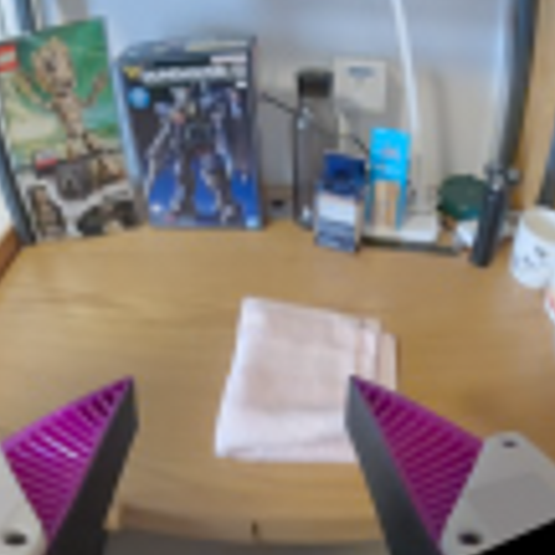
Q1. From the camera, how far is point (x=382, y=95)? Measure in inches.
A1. 27.8 in

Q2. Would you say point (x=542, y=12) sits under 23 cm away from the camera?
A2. No

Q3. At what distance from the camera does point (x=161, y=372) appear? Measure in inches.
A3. 21.2 in

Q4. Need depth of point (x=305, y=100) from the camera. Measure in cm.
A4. 62.2 cm

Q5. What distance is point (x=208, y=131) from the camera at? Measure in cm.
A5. 62.9 cm

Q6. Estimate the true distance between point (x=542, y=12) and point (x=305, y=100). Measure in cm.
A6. 44.9 cm

